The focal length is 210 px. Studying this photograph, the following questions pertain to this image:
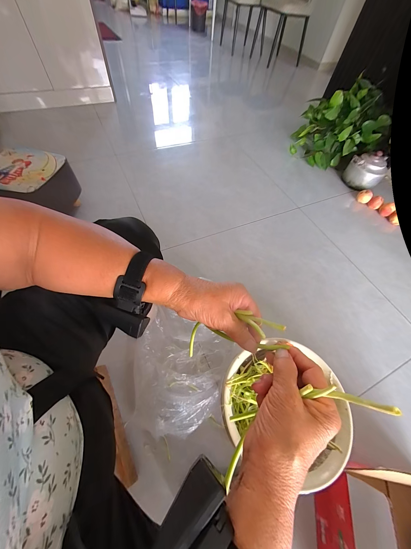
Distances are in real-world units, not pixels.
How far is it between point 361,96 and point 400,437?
5.524ft

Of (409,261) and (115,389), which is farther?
(409,261)

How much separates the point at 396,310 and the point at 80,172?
65.30 inches

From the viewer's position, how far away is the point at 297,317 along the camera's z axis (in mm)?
767

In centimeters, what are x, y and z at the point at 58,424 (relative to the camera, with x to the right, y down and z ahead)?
(-15.1, 15.5, 21.3)

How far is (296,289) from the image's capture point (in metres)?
0.843

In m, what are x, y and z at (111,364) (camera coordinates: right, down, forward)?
(-0.294, 0.283, 0.650)

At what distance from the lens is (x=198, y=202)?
1.104 meters

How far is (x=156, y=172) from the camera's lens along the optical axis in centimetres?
123.7

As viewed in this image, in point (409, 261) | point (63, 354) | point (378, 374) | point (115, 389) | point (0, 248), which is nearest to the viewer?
point (0, 248)

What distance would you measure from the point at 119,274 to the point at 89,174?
1.172 metres

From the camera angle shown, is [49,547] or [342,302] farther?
[342,302]

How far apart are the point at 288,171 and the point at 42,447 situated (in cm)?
159.9

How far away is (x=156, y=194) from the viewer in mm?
1122

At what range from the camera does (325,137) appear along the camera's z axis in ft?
4.135

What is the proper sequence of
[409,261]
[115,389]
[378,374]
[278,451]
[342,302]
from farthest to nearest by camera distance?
[409,261], [342,302], [378,374], [115,389], [278,451]

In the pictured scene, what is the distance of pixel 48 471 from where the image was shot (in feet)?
0.615

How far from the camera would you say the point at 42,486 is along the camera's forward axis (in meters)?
0.180

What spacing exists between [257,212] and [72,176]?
0.877 m

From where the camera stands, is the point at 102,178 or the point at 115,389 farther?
the point at 102,178

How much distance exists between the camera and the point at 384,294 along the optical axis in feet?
2.958

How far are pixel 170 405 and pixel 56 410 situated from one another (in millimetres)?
451

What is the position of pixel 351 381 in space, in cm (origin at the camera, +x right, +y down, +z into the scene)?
(47.4, 34.9, 67.3)
